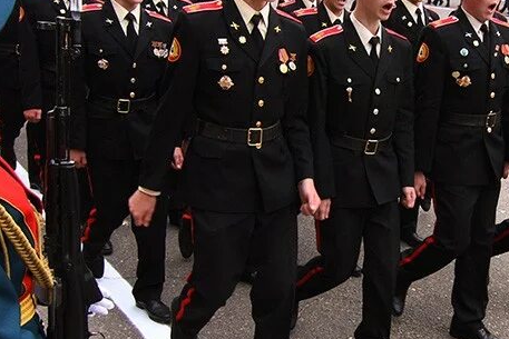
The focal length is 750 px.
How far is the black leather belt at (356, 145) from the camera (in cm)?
390.8
